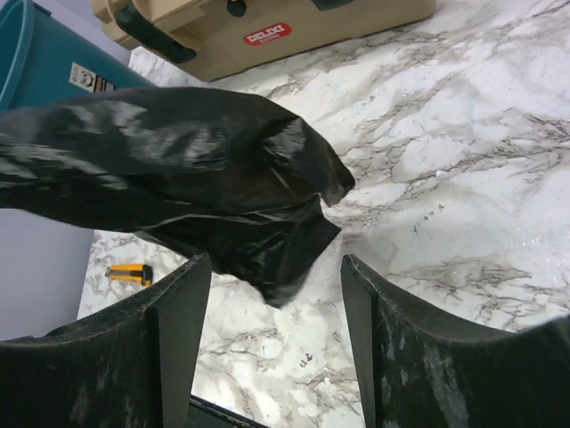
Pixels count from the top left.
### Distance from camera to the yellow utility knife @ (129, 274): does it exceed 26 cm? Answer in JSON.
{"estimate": true}

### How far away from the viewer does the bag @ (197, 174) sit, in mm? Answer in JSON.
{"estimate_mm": 191}

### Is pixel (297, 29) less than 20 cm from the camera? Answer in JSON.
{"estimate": false}

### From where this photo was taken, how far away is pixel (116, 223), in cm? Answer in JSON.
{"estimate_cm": 19.4}

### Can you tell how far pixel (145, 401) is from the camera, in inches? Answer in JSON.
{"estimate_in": 3.3}

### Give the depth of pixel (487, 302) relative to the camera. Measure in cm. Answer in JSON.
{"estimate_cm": 32.4}

